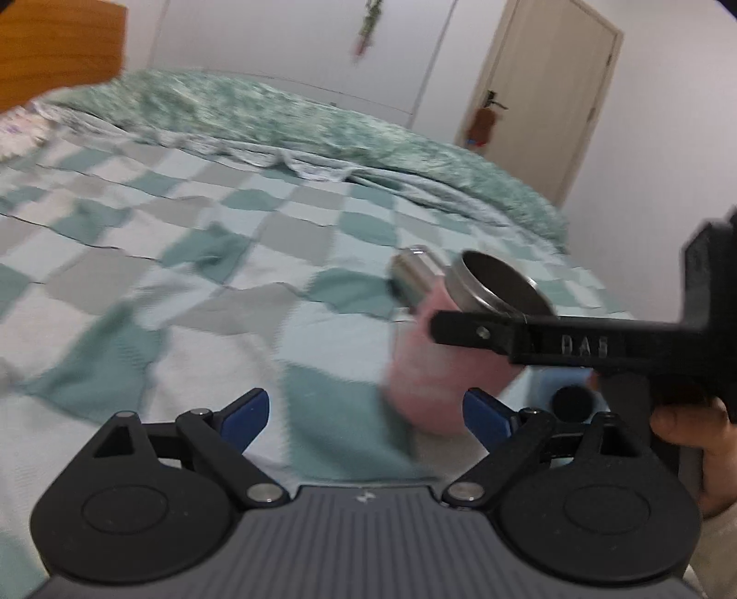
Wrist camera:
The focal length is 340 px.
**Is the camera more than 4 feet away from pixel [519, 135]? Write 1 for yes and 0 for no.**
1

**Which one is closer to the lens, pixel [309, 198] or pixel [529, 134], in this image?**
Pixel [309, 198], I think.

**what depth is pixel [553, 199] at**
Pixel [553, 199] sits about 6.7 feet away.

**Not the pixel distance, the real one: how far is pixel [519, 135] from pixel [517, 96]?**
Around 0.8 feet, point to point.

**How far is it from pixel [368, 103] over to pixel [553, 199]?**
Around 4.6 feet, point to point.

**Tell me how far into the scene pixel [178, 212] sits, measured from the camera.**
The depth is 1.4 feet.

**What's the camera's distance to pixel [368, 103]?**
Roughly 5.6 feet.

